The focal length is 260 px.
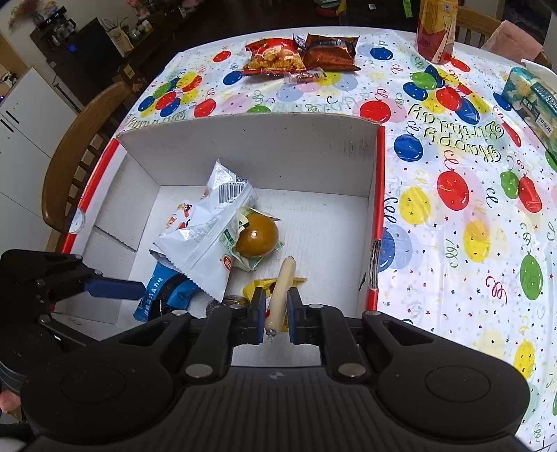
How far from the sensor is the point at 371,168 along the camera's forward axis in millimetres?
221

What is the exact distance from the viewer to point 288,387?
51 millimetres

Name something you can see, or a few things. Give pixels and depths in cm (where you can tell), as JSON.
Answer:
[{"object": "box", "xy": [251, 150], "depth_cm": 24.1}, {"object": "sausage stick", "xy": [280, 292]}]

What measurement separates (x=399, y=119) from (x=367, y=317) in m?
0.31

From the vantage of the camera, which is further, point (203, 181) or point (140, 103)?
point (140, 103)

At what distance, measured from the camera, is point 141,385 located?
0.04 meters

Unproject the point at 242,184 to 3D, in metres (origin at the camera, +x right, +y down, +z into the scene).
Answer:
(-0.033, -0.048, 0.260)

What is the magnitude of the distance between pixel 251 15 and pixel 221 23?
1.148 feet

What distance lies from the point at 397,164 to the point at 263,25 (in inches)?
100.55

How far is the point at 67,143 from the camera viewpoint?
0.47 meters

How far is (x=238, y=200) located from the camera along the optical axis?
0.830 feet

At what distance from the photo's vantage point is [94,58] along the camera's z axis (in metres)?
1.41

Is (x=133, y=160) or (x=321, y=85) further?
(x=321, y=85)

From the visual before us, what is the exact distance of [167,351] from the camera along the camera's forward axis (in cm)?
6.3

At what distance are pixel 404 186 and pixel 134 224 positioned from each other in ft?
1.07

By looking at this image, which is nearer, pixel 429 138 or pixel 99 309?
pixel 99 309

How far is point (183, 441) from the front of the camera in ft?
0.11

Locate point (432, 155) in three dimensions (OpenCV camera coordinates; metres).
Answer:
(0.192, -0.093, 0.268)
